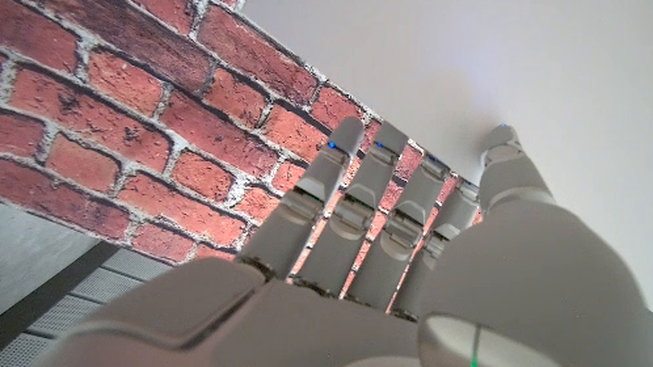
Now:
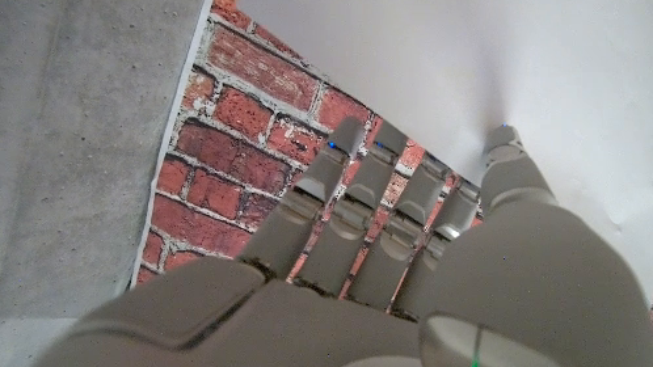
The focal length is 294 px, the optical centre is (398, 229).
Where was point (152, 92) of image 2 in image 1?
out of view
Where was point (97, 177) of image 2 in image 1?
out of view
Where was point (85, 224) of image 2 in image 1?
out of view
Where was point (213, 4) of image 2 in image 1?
out of view
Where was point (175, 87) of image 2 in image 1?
out of view
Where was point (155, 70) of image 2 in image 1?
out of view
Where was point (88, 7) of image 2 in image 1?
out of view
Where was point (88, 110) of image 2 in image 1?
out of view
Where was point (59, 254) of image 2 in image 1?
out of view
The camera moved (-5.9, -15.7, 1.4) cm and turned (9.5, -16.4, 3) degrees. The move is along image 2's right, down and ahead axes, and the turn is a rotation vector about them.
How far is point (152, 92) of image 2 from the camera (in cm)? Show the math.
Same point in image 1: out of view, so can't triangulate
Estimated depth ≈ 43.9 cm
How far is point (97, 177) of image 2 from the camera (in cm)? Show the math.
Same point in image 1: out of view, so can't triangulate
Estimated depth ≈ 41.6 cm
